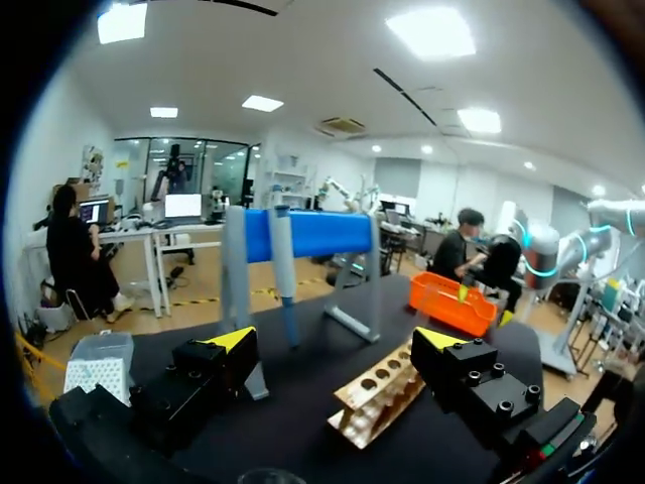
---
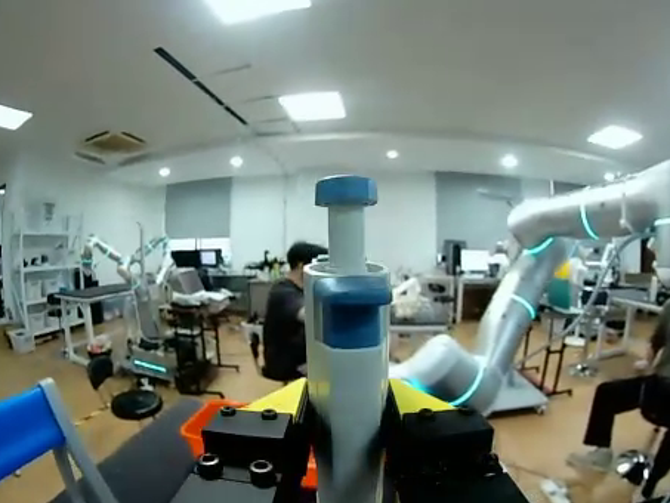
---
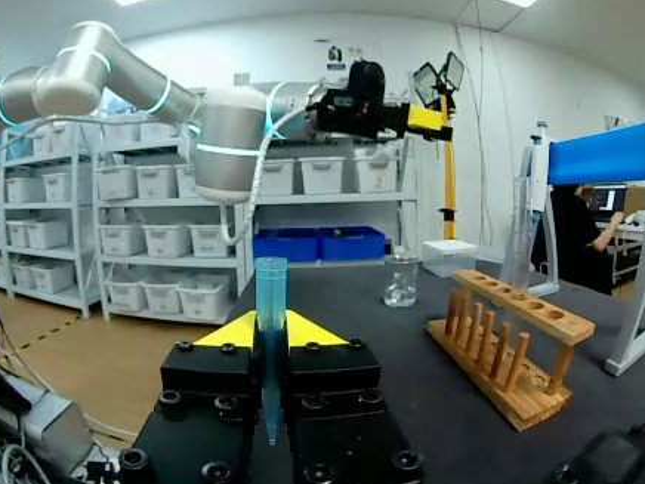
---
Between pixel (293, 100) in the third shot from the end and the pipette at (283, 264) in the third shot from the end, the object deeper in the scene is pixel (293, 100) in the third shot from the end.
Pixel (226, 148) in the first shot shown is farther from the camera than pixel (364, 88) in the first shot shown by 259cm.
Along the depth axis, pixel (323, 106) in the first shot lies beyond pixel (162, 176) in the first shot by 97cm.
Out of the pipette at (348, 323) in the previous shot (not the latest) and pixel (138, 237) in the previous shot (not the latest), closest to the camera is the pipette at (348, 323) in the previous shot (not the latest).
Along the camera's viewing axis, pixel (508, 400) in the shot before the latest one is 184cm out.
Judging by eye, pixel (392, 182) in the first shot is 595cm from the camera.
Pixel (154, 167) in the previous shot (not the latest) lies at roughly 437cm from the camera.
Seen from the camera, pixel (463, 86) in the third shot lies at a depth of 245cm.
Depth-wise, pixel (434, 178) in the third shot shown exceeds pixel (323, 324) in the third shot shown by 206cm.
